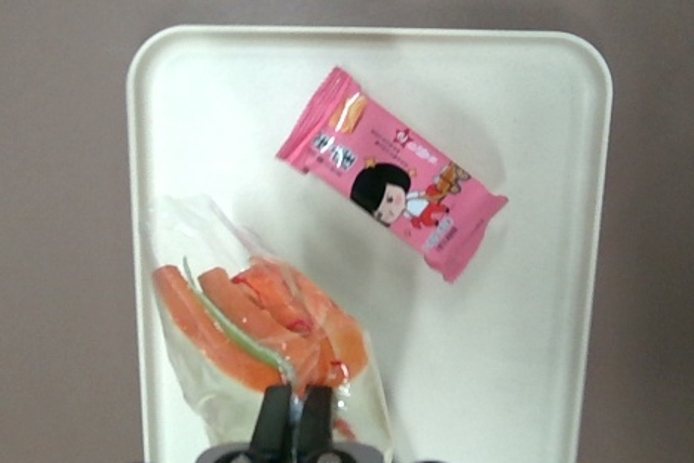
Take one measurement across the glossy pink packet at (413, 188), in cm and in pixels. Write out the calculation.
Physical span ≈ 12.0 cm
Opposite edges: (306, 109), (481, 239)
Apparent span = √((481 − 306)² + (239 − 109)²) = 218 px
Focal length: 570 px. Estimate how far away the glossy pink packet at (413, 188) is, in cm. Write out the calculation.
Depth = focal length × physical span / apparent span = 570 × 12.0 / 218 = 31.4 cm
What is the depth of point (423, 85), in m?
0.32
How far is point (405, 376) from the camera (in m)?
0.36
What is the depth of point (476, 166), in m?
0.33
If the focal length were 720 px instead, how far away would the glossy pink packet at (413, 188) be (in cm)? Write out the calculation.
Depth = focal length × physical span / apparent span = 720 × 12.0 / 218 = 39.6 cm
